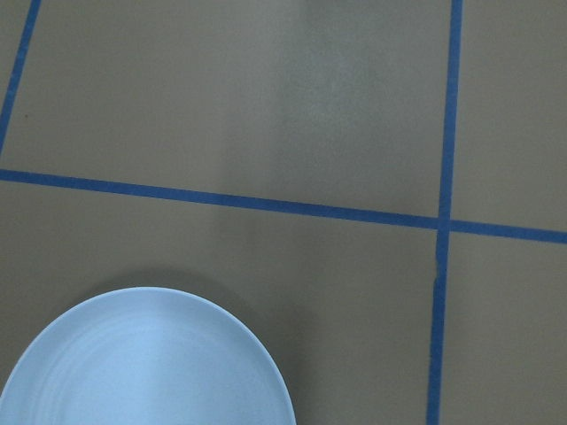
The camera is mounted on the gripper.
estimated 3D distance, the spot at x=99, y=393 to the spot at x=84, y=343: 4 cm
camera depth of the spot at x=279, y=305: 34 cm
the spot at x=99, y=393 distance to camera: 33 cm
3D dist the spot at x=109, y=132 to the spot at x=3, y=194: 11 cm
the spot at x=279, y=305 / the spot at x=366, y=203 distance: 11 cm
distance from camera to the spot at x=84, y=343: 33 cm
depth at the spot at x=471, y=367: 32 cm
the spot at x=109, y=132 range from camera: 37 cm
